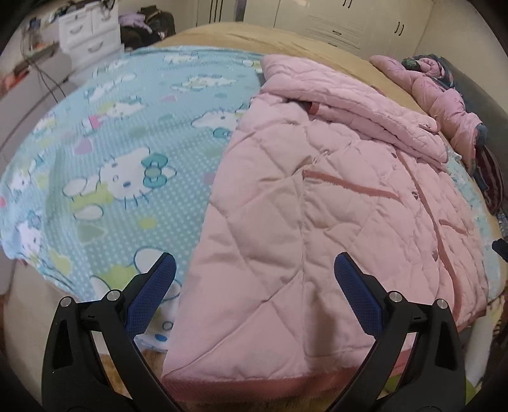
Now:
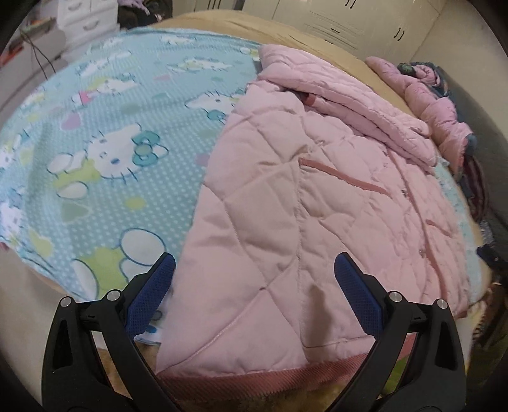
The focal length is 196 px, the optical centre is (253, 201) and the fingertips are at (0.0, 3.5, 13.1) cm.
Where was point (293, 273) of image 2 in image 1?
[297, 285]
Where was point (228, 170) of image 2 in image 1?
[232, 188]
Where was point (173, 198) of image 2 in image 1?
[182, 217]
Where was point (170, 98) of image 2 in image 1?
[176, 119]
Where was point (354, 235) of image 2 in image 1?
[361, 244]
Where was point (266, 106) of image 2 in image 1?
[268, 121]
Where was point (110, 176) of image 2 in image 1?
[122, 198]
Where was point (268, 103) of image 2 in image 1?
[270, 117]
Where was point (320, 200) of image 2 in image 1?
[324, 211]
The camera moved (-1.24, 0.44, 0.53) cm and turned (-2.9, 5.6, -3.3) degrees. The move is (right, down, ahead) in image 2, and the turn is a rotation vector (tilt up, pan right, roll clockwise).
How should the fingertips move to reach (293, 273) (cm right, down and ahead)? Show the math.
Same point in image 1: (297, 285)
Lens distortion: small
Without the rotation = (297, 285) rotated by (2.9, -5.6, 3.3) degrees = (272, 274)
Shift in x = 272 - 293 = -21 px
Pixels from centre = 272 - 253 = 19 px
Depth = (focal length * move right - pixels from centre * move ahead) / shift = (196 * (-1.24) - 19 * 0.53) / (-21) = (-243.04 - 10.07) / (-21) = -253.11 / (-21) = 12.1 cm
Right of the camera ~ 2.6 cm
Down from the camera ~ 4.7 cm
From the fingertips = (right, down, depth) - fingertips = (2.6, 4.7, 12.1) - (0.0, 3.5, 13.1) = (2.6, 1.2, -1.0) cm
Between the fingers? maybe
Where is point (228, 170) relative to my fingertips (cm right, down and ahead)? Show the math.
Same point in image 1: (232, 188)
Lens distortion: small
Without the rotation = (232, 188) rotated by (2.9, -5.6, 3.3) degrees = (213, 176)
Shift in x = 213 - 228 = -15 px
Pixels from centre = 213 - 253 = -40 px
Depth = (focal length * move right - pixels from centre * move ahead) / shift = (196 * (-1.24) - (-40) * 0.53) / (-15) = (-243.04 - (-21.2)) / (-15) = -221.84 / (-15) = 14.8 cm
Right of the camera ~ -1.9 cm
Down from the camera ~ -2.5 cm
From the fingertips = (right, down, depth) - fingertips = (-1.9, -2.5, 14.8) - (0.0, 3.5, 13.1) = (-1.9, -6.0, 1.7) cm
Between the fingers? no
